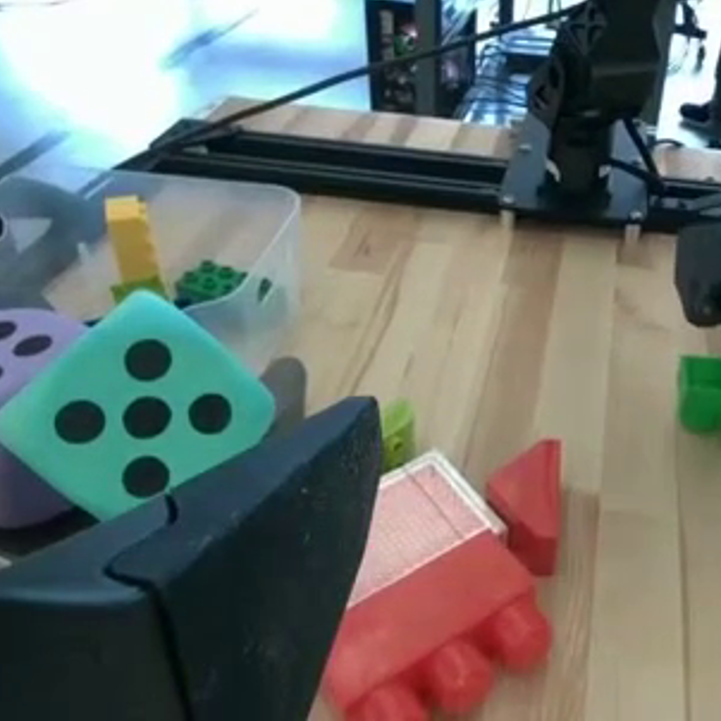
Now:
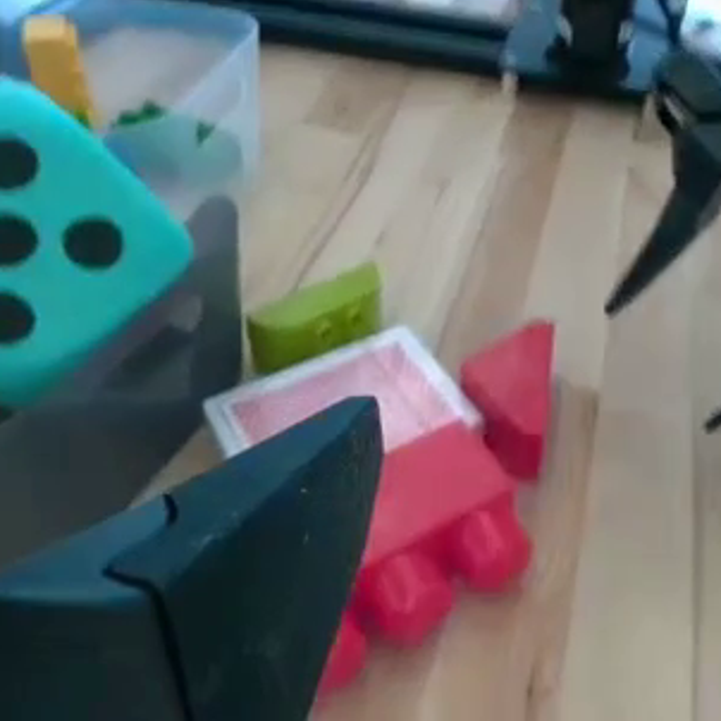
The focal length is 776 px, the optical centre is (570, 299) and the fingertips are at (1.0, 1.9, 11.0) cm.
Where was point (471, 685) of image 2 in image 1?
out of view
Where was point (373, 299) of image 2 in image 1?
[409, 430]
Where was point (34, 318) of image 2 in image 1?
[168, 475]
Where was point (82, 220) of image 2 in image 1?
[201, 398]
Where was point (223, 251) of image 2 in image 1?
[295, 404]
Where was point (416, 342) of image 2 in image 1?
[447, 463]
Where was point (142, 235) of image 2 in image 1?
[243, 404]
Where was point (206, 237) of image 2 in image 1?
[282, 393]
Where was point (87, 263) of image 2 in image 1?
[205, 430]
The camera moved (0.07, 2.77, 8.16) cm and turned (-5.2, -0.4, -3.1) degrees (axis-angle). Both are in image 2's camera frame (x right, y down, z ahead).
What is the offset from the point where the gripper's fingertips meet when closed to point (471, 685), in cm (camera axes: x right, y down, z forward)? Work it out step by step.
In image 1: out of view, so can't triangulate
Depth by eye ≈ 25.3 cm
Right of the camera = (x - centre x) · depth / focal length = (471 - 570) · 25.3 / 776 = -3.2 cm
Down from the camera = (y - centre y) · depth / focal length = (685 - 299) · 25.3 / 776 = 12.6 cm
Offset = (right, down, depth) - fingertips = (-3.2, 12.6, 25.3) - (1.0, 1.9, 11.0) = (-4.2, 10.7, 14.3) cm
Between the fingers? no
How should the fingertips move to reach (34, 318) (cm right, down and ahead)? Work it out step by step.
In image 1: (168, 475)
Lens distortion: small
Corrected for the turn = (168, 475) rotated by (5.2, 0.4, 3.1) degrees = (174, 381)
Disparity in x = 174 - 34 = 140 px
Pixels from centre = 174 - 570 = -396 px
Depth = (focal length · move right - pixels from centre · move ahead) / disparity = (776 · 0.07 - (-396) · 8.16) / 140 = (54.32 - (-3231.36)) / 140 = 3285.68 / 140 = 23.5 cm
Right of the camera ≈ -16.5 cm
Down from the camera ≈ 0.6 cm
Offset = (right, down, depth) - fingertips = (-16.5, 0.6, 23.5) - (1.0, 1.9, 11.0) = (-17.5, -1.3, 12.5) cm
Between the fingers? no
